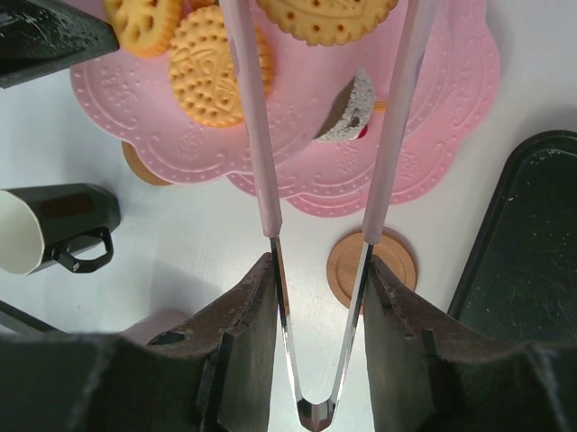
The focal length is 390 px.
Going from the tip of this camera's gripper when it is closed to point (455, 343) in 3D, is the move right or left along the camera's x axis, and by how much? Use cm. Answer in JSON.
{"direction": "right", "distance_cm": 1.6}

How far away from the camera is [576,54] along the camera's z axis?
0.926 ft

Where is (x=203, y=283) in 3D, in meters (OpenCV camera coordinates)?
(-0.097, 0.077, 0.460)

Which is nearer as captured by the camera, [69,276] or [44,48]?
[44,48]

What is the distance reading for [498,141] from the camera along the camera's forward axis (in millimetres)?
316

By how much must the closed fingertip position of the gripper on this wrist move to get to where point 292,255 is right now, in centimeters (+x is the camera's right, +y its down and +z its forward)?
(-0.8, 2.4, 26.1)

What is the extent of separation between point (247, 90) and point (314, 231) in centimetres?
29.1

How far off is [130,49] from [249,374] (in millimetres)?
158

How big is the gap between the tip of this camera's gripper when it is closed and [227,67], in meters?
0.088

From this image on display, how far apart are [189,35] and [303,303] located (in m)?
0.310

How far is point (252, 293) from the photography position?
4.00 inches

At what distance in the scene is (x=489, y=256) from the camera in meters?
0.336

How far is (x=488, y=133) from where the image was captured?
31.8cm

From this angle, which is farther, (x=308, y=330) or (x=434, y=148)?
(x=308, y=330)

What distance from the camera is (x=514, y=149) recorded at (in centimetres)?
31.2

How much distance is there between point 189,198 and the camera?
17.35 inches

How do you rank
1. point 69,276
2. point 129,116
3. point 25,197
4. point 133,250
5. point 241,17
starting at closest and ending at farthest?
point 241,17, point 129,116, point 25,197, point 133,250, point 69,276

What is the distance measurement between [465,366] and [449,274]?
34.3 centimetres

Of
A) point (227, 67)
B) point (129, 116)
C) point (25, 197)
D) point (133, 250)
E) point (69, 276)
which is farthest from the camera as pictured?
point (69, 276)

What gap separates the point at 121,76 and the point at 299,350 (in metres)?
0.338

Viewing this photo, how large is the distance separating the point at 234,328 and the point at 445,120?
0.991ft

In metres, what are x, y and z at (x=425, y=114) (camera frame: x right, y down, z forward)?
(0.113, -0.083, 0.308)

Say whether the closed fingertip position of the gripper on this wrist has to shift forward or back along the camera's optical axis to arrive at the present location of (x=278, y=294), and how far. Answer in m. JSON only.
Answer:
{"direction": "back", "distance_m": 0.021}

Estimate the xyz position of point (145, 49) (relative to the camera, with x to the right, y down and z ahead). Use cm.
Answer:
(-6.1, -7.3, 17.5)

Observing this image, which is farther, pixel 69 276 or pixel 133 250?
pixel 69 276

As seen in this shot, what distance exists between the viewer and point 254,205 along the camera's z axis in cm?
41.4

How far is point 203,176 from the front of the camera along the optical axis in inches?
6.89
